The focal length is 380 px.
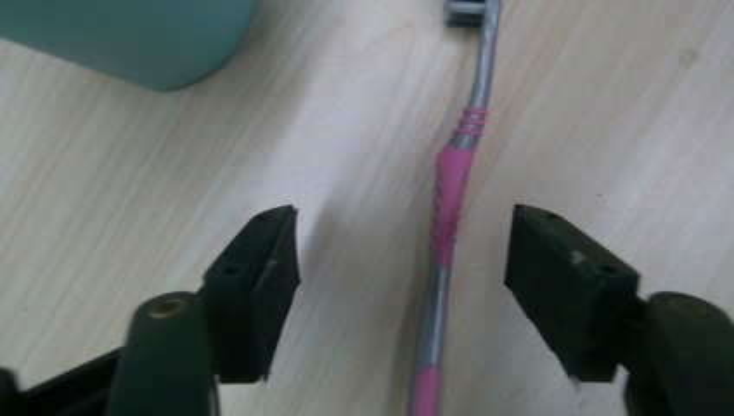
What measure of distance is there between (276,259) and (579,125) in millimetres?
111

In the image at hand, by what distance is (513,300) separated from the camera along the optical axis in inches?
5.07

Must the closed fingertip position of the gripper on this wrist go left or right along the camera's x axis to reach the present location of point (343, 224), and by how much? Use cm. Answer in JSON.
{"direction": "left", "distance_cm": 1.8}

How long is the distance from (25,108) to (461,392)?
0.181 meters

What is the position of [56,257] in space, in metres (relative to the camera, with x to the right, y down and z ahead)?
(-0.109, 0.017, 0.131)

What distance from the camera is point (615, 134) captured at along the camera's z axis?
0.128m

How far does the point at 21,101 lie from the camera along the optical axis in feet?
0.428

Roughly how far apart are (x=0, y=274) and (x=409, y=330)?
0.144m

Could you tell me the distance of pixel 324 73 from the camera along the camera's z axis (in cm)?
12.9

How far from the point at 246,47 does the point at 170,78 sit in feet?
0.090

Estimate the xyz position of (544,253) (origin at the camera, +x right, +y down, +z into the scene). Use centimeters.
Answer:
(3.9, 1.0, 8.3)

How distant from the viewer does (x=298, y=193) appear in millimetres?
130

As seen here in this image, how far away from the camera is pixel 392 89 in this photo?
0.129 metres

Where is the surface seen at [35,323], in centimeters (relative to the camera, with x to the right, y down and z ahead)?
(-11.7, 4.0, 13.1)

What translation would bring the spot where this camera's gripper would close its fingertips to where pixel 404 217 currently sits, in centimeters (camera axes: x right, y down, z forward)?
(0.3, -0.4, 1.6)

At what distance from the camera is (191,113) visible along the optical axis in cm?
13.0

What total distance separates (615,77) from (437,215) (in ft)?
0.260

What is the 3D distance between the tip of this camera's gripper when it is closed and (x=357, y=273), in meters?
0.025

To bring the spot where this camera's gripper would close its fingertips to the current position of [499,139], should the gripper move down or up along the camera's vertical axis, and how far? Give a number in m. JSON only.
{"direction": "up", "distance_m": 0.031}

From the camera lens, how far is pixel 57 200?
0.429 ft

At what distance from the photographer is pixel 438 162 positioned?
4.73 inches
